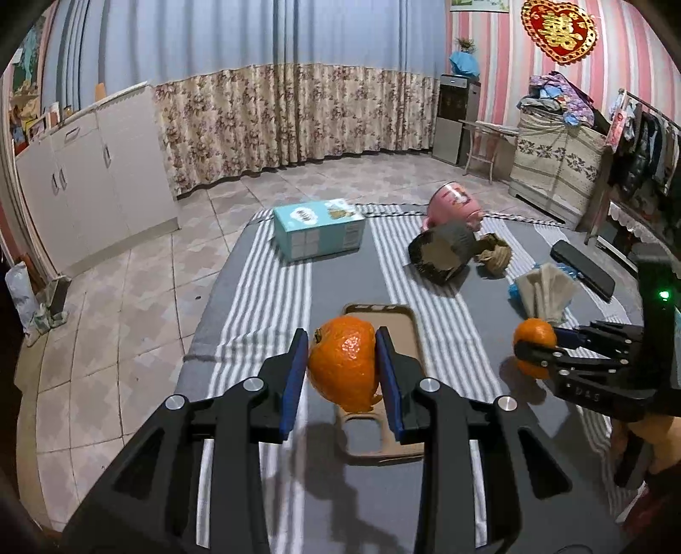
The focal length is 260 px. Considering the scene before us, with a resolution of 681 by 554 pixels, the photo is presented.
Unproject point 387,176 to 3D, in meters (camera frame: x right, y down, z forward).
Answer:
(0.381, -0.772, 2.037)

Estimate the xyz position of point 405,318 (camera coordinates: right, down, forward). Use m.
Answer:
(0.065, 0.048, 0.254)

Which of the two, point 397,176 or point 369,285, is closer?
point 369,285

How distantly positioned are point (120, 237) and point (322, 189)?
1399 mm

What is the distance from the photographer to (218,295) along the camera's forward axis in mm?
280

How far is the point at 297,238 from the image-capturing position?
0.311 m

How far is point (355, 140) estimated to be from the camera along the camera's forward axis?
239.3 cm

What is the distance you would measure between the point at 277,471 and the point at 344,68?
8.592 feet

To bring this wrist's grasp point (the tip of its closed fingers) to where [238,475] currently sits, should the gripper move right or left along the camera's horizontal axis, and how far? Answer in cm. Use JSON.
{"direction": "left", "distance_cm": 2.1}

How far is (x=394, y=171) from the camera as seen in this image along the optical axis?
7.097ft

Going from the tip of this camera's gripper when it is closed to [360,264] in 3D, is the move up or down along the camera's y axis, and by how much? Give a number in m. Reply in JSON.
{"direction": "up", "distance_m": 0.043}

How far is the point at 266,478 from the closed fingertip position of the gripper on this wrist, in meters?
0.120

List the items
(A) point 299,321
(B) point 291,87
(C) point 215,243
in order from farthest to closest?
(B) point 291,87
(C) point 215,243
(A) point 299,321

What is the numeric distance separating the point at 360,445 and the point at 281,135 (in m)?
2.271

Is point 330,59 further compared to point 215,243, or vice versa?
point 330,59

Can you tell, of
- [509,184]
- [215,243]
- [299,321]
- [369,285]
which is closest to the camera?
[299,321]

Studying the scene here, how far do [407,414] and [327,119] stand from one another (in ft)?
8.182

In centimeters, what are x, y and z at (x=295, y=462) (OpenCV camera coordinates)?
(-3.2, 13.5, 14.8)

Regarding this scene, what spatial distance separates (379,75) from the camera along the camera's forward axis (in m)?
2.028

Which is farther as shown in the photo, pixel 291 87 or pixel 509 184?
pixel 509 184

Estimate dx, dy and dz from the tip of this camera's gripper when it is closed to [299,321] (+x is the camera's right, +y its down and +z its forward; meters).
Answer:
(-0.039, 0.013, 0.118)

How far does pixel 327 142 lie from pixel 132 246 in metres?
1.877

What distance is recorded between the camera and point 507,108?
6.267 feet

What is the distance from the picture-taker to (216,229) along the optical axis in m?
1.368

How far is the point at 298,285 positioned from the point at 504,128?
2.677 metres

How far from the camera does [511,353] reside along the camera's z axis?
21.9cm

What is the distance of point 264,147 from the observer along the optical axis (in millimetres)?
1958
